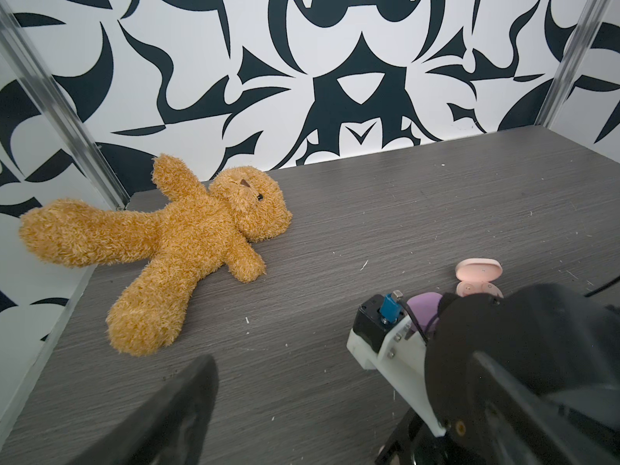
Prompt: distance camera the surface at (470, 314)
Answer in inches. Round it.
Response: The surface at (470, 314) sits about 4in away.

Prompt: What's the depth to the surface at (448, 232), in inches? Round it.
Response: The camera is 17in from the surface at (448, 232).

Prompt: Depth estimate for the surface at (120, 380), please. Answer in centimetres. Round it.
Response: The camera is 34cm from the surface at (120, 380).

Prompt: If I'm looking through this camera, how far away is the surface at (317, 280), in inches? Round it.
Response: I'd estimate 16in.

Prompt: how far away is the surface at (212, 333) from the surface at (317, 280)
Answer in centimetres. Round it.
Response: The distance is about 16cm.

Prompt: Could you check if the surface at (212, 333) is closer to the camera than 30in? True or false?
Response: True.

